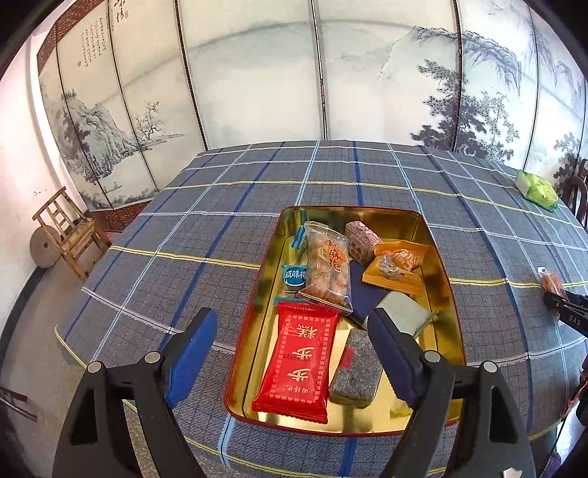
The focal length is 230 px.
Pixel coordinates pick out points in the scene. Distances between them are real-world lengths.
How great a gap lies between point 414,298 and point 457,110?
0.770m

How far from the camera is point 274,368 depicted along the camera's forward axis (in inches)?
6.65

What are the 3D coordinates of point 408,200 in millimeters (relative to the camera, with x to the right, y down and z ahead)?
(201, -86, 350)

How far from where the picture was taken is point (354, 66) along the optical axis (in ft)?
1.751

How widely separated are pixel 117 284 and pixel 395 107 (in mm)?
891

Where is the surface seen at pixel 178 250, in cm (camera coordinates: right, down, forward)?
(-17.7, 0.0, 31.9)

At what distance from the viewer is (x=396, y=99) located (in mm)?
579

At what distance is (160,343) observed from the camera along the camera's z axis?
0.678 ft

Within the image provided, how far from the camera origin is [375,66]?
51.5 cm

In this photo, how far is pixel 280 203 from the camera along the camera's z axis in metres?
0.375

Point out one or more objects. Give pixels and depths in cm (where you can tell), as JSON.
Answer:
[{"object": "orange packet", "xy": [396, 270], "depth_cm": 21.2}, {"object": "red packet", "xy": [299, 362], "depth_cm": 17.2}, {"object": "wooden chair", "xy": [69, 231]}, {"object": "clear twist-snack packet", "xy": [326, 270]}, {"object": "gold-lined red toffee tin", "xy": [441, 257]}, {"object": "grey bar", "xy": [355, 369], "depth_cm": 15.2}]

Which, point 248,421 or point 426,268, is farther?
point 426,268

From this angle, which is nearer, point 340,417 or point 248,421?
point 248,421

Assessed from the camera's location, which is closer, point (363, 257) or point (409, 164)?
point (363, 257)

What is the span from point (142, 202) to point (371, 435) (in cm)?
156.7

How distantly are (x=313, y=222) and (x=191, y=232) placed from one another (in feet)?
0.691

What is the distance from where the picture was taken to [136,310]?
0.789 ft

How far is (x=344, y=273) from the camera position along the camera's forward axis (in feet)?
0.695
